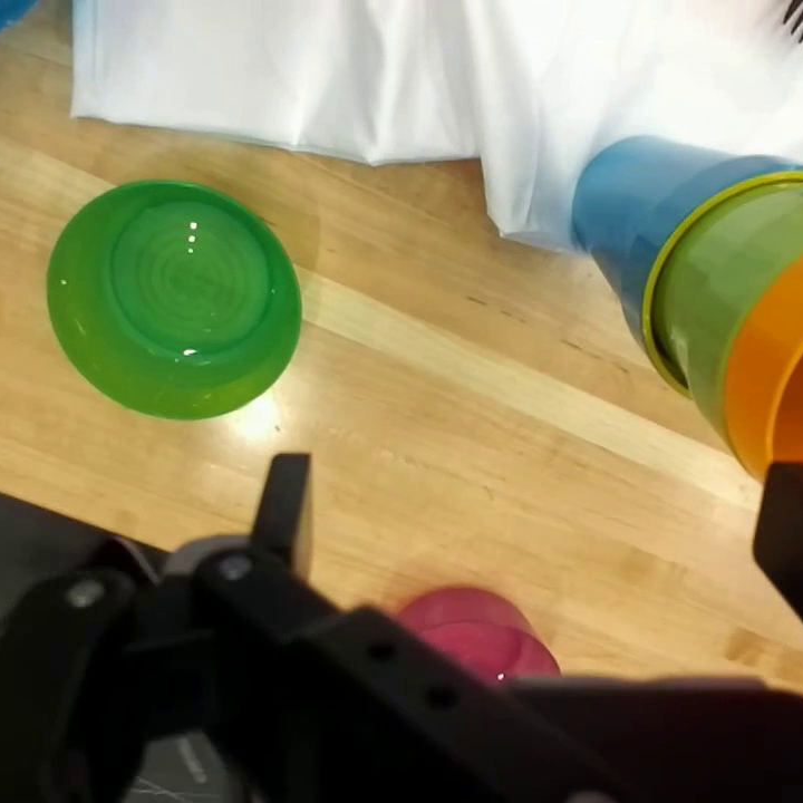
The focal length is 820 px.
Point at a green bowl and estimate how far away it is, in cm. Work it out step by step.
Pixel: (173, 288)
Opposite edges: (48, 300), (299, 300)
Apparent span = 299 - 48 = 251 px
True span ≈ 11.9 cm
Depth = focal length * true span / apparent span = 820 * 11.9 / 251 = 38.9 cm
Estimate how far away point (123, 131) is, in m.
0.40
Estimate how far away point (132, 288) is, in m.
0.43
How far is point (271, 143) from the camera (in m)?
0.40
